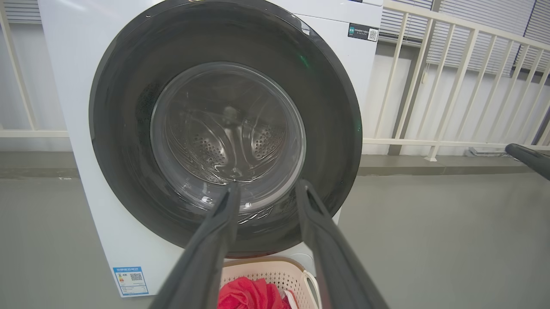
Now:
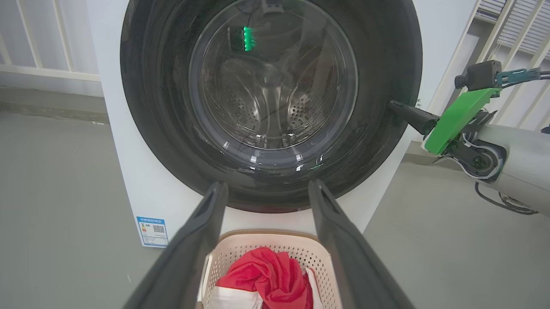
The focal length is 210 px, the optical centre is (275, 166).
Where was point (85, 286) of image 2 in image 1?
out of view
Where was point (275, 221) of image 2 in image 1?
hidden
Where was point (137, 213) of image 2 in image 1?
[113, 265]
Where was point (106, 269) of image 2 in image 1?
out of view
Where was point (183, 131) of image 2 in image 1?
[152, 179]
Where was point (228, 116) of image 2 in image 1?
[193, 159]
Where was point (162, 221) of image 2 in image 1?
[139, 268]
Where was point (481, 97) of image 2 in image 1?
moved
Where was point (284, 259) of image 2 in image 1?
[261, 285]
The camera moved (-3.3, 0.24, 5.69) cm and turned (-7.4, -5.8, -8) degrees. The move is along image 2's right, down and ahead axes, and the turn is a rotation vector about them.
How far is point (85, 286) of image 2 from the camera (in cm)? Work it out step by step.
Match in image 1: out of view, so can't triangulate
Depth ≈ 48.4 cm
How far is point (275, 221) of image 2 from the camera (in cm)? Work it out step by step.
Match in image 1: hidden, so can't triangulate
Depth ≈ 53.6 cm
